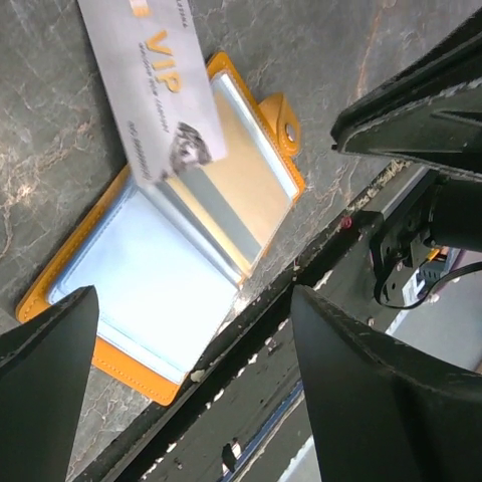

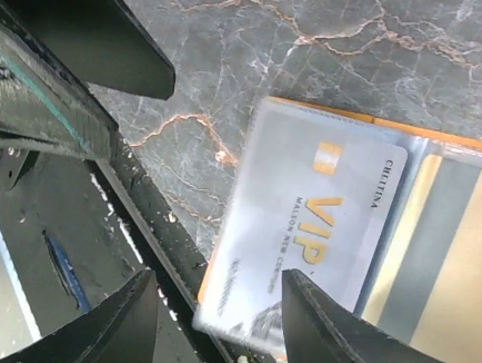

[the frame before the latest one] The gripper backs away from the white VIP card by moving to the right.
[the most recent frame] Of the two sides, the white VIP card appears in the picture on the right.
